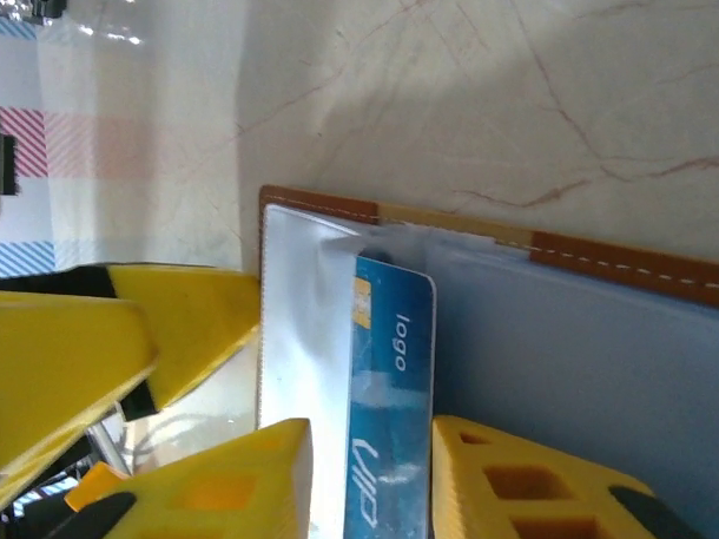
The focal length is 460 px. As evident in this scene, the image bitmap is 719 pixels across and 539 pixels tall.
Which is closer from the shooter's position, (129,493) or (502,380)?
(129,493)

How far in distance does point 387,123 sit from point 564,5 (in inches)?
1.87

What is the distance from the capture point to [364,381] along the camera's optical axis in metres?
0.099

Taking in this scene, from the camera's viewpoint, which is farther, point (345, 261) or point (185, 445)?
point (185, 445)

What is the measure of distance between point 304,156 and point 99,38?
279 mm

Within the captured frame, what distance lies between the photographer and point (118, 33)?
0.290 m

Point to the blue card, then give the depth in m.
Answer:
[390,374], 0.093 m

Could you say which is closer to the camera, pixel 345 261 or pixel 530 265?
pixel 530 265

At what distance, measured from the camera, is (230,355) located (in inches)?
6.73

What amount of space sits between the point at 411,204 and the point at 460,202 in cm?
1.4

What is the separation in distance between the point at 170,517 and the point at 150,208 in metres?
0.243

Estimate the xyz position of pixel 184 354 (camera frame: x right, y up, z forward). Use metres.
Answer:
(-0.063, -0.030, 0.166)

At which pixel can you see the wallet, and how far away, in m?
(626, 268), 0.075 m

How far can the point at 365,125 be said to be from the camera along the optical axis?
0.403 feet

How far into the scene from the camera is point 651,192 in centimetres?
7.3

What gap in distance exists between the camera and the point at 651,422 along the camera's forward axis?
70 millimetres

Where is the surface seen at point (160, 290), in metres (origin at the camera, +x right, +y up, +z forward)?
(-0.071, -0.008, 0.165)

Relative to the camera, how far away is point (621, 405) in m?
0.074

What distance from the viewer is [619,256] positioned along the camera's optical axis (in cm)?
7.6
